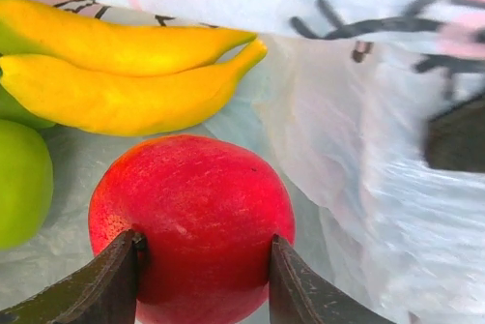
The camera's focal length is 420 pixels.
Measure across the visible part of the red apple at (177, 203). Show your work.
Actual size ≈ 7.2 cm
Opposite edges: (138, 144), (251, 312)
Apparent size = √((251 - 138)² + (312 - 144)²) = 202 px
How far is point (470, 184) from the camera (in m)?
0.088
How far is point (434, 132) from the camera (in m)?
0.079
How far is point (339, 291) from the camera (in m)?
0.092
